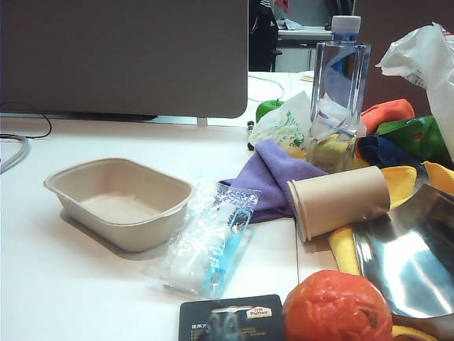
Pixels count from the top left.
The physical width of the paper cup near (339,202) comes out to 6 centimeters.
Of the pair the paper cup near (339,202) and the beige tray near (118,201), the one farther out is the beige tray.
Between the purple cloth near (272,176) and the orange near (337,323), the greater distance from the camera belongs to the purple cloth.
